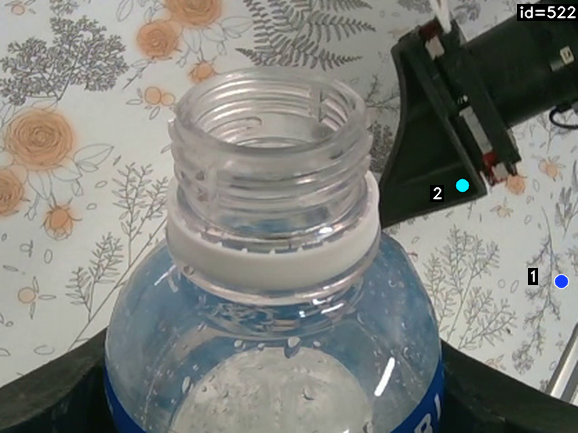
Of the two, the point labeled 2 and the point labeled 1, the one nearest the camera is the point labeled 2.
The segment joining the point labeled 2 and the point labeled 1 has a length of 0.154 m.
